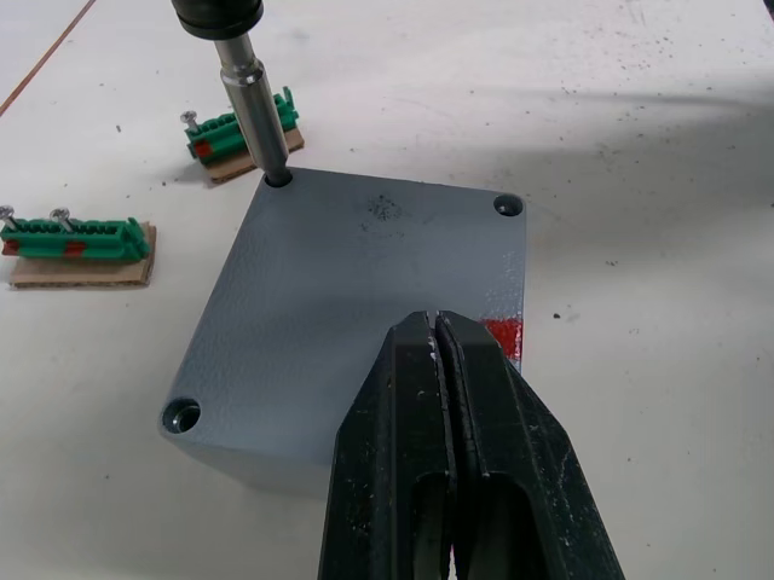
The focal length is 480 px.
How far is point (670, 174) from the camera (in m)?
0.206
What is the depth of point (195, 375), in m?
0.100
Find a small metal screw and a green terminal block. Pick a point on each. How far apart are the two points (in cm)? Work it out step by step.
Small metal screw: at (61, 214), depth ≈ 16.6 cm
Green terminal block: at (30, 238), depth ≈ 17.1 cm
Difference in the image plane ≈ 1.7 cm
Depth difference = 17.1 − 16.6 = 0.5 cm
Straight-line distance = √(difference in the image plane² + depth difference²) = √(1.7² + 0.5²) = 1.8 cm
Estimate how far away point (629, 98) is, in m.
0.232
